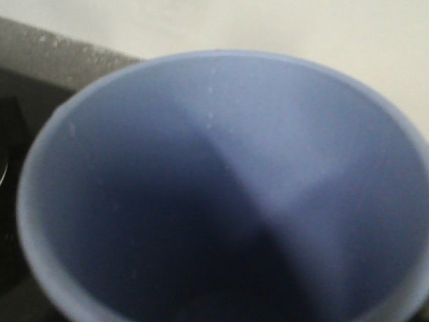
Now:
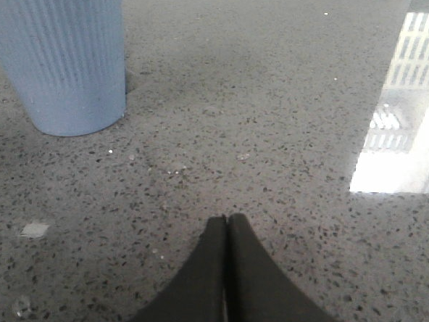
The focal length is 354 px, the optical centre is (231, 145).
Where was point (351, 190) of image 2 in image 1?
out of view
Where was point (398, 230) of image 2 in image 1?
out of view
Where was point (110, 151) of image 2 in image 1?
out of view
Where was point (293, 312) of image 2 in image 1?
on the gripper
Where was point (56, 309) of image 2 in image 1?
out of view
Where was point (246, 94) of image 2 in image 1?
out of view
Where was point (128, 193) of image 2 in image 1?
out of view
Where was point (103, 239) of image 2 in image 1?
out of view
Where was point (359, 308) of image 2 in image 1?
out of view
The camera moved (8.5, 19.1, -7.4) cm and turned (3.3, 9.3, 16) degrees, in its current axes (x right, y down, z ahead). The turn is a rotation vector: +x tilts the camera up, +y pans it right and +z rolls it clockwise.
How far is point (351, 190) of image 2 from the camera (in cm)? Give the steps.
Same point in image 1: out of view, so can't triangulate
Depth by eye ≈ 18.1 cm
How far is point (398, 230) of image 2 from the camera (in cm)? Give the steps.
Same point in image 1: out of view, so can't triangulate
Depth by eye ≈ 16.1 cm
